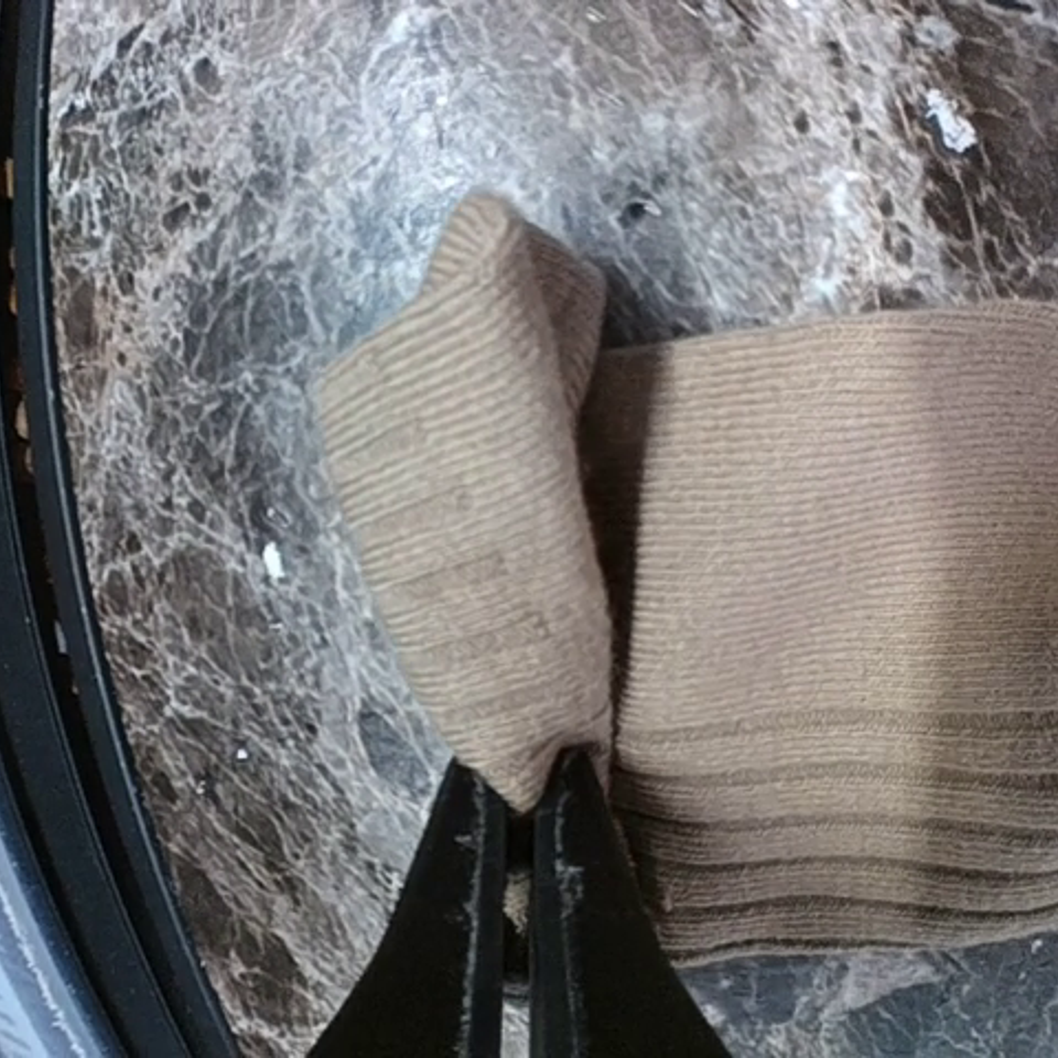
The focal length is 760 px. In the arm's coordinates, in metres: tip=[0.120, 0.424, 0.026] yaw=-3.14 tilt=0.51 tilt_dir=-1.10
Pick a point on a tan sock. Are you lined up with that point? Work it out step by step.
Tan sock: at (918, 574)
Spot straight below the gripper: (553, 741)
Offset right in the image ≈ 0.040 m
Offset up in the image ≈ 0.027 m
Image right, in the arm's axes = (cos(yaw), sin(yaw)) = (cos(-3.14), sin(-3.14)) = (-1.000, -0.002)
Image up, in the arm's axes = (-sin(yaw), cos(yaw)) = (0.002, -1.000)
Move = offset right × image right + offset up × image up = 0.040 × (-1.000, -0.002) + 0.027 × (0.002, -1.000) = (-0.040, -0.027) m
Target = tip + move = (0.120, 0.424) + (-0.040, -0.027) = (0.080, 0.397) m
Length of the move = √((-0.040)² + (-0.027)²) = 0.048 m
Lined up (within 0.02 m)? 0.048 ≥ 0.02, so no
